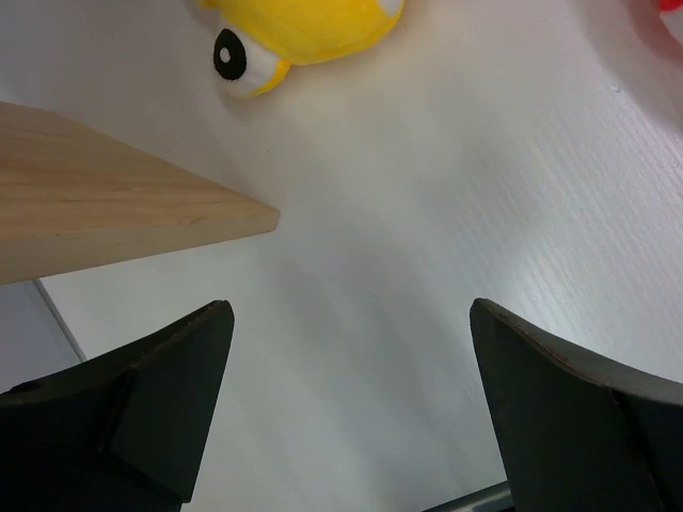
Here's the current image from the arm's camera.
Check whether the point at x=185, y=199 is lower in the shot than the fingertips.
no

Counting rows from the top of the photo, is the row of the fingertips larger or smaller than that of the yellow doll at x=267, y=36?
larger

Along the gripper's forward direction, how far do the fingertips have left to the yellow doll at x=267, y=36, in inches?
4.7

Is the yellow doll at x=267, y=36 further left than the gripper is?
yes

